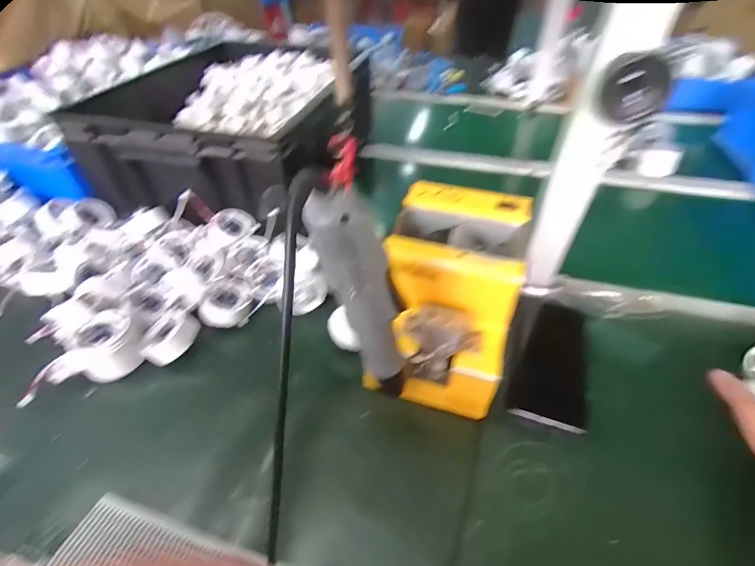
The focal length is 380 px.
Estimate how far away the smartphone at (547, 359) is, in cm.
42.5
